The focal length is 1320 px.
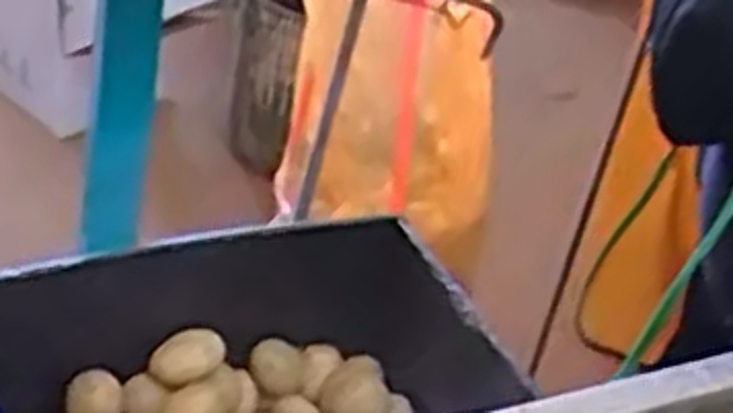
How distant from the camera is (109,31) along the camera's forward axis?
1.091 metres

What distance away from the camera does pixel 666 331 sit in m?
1.324

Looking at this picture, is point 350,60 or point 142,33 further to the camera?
point 350,60

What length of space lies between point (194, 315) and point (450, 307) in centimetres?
21.4

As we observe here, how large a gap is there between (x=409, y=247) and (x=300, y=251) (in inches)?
3.93

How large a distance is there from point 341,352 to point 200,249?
0.146m

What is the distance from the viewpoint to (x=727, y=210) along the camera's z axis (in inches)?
41.71

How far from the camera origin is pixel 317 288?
1102mm

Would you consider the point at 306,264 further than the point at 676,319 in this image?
No

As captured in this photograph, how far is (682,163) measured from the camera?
1.235 m

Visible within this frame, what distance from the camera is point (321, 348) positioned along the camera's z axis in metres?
1.097

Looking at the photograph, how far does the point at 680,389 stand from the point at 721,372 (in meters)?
0.034

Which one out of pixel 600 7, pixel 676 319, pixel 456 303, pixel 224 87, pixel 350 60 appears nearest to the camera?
pixel 456 303

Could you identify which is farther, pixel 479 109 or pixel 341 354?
pixel 479 109

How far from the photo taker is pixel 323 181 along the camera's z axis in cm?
151.5

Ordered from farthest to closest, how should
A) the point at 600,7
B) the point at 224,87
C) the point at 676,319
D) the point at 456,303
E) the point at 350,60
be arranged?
the point at 600,7, the point at 224,87, the point at 350,60, the point at 676,319, the point at 456,303

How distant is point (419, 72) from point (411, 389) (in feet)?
1.568

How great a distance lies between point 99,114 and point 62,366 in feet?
0.714

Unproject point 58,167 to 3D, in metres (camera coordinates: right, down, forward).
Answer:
(-0.532, -0.068, 2.260)

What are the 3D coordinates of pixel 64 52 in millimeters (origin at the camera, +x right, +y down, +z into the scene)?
(-475, -242, 2058)

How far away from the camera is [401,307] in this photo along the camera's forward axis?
3.500ft

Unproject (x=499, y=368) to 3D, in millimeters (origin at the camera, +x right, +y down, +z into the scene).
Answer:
(102, 124, 1017)

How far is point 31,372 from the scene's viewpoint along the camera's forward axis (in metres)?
1.060
